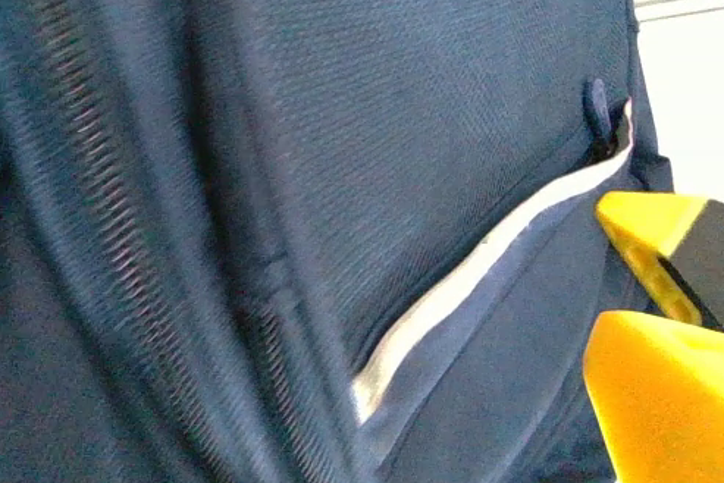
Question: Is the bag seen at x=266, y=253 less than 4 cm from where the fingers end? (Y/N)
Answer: Y

